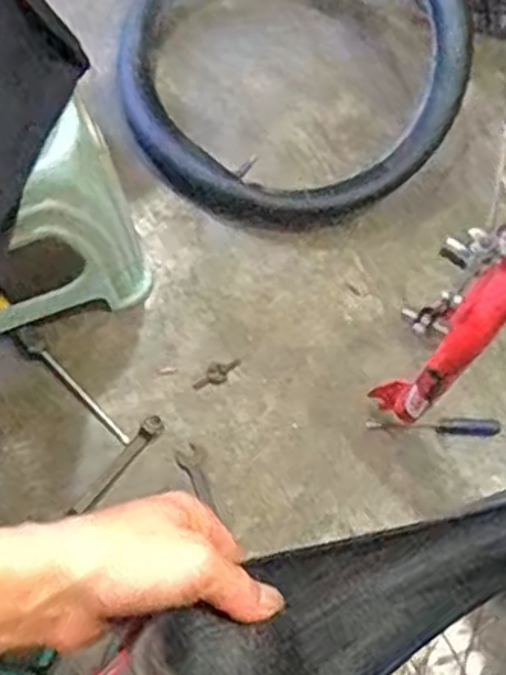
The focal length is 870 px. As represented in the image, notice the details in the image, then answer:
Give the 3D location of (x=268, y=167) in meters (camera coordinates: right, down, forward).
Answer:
(0.016, -0.187, 0.974)

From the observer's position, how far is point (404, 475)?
852 mm

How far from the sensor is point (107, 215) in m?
0.773

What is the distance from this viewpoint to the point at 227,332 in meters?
0.892

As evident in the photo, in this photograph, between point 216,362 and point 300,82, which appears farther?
point 300,82

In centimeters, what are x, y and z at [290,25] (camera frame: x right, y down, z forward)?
(4.4, -37.2, 106.0)

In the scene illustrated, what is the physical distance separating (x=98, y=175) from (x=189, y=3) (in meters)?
0.408

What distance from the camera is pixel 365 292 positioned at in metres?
0.916

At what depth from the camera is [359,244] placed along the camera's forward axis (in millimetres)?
937

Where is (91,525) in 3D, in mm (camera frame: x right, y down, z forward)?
(-75, 88, 397)

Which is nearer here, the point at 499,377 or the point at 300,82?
the point at 499,377

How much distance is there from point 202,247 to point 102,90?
0.215m

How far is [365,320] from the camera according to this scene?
90.4 centimetres

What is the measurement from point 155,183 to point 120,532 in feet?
1.985

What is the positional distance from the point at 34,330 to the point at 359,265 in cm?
34.5

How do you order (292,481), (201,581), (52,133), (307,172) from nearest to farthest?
(201,581)
(52,133)
(292,481)
(307,172)

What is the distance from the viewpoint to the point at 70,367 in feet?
2.785

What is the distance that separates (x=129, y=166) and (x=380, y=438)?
39.2 centimetres

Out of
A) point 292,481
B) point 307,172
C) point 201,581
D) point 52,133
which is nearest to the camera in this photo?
point 201,581

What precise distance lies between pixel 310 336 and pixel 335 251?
0.331 ft

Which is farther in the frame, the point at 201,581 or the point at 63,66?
the point at 63,66

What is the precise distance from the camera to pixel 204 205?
934mm

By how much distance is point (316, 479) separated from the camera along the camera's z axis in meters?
0.845
